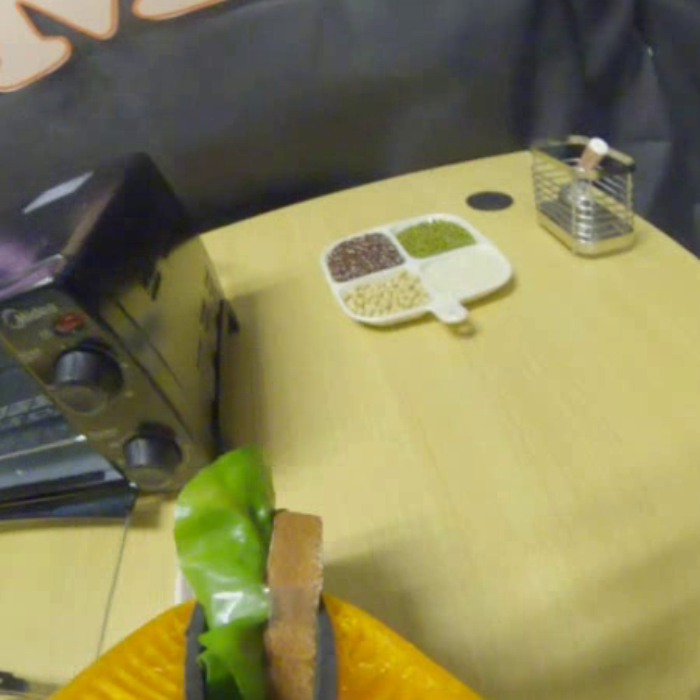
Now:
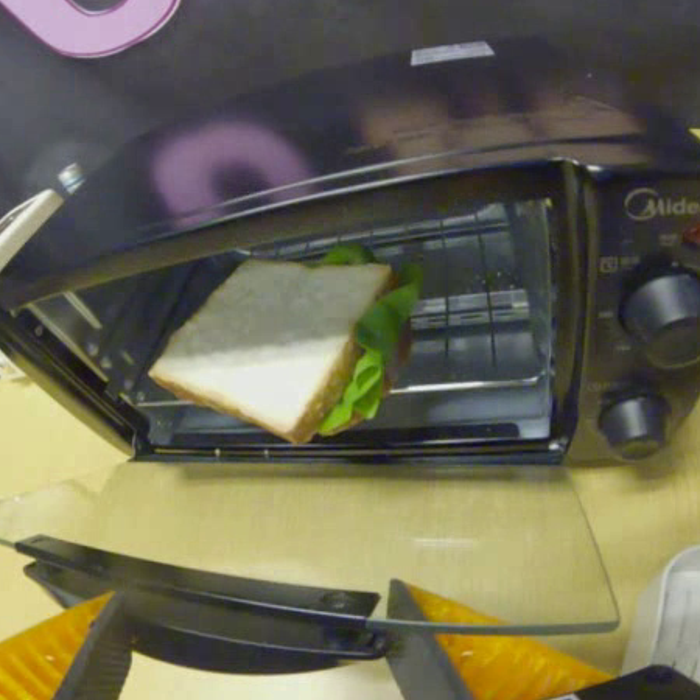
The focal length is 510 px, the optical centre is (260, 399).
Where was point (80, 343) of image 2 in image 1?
out of view
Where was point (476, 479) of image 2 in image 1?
[94, 517]
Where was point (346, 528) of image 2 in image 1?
[14, 560]
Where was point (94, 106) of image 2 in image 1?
out of view
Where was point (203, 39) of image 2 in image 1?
out of view
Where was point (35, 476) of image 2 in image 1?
out of view
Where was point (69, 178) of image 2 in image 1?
out of view
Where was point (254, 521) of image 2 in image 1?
out of view
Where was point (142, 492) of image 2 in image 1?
out of view
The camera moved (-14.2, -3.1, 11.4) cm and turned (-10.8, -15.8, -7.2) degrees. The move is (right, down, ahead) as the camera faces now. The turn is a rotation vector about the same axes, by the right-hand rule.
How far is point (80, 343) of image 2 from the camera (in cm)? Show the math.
Same point in image 1: out of view, so can't triangulate
Estimated depth ≈ 27.4 cm
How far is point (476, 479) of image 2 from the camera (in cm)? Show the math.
Same point in image 1: (94, 517)
Lens distortion: too large to triangulate
Estimated depth ≈ 25.3 cm
